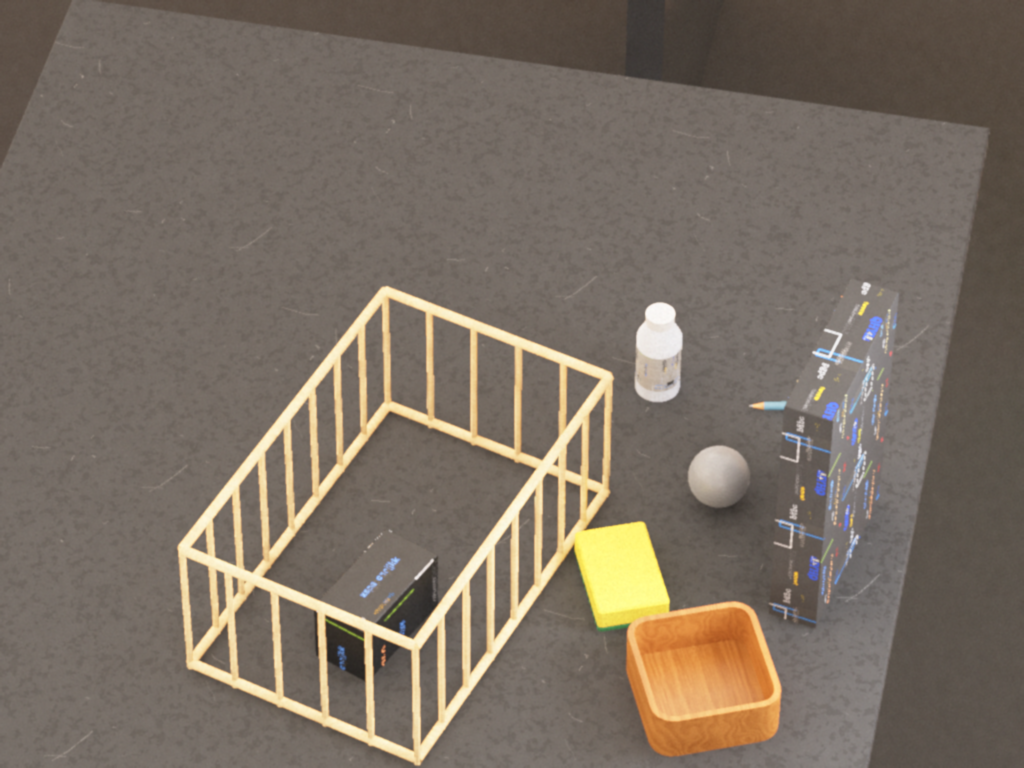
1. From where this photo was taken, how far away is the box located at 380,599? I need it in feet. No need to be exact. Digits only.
14
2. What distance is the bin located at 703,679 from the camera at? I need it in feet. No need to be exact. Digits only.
14
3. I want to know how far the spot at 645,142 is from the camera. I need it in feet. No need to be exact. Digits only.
16
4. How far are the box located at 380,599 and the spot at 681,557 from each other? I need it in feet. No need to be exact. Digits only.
1
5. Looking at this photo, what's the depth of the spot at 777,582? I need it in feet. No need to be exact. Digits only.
14
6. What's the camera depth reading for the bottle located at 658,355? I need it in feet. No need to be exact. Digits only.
15
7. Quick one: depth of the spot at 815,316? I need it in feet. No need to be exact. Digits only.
15
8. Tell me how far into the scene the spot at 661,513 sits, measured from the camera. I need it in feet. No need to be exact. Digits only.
14
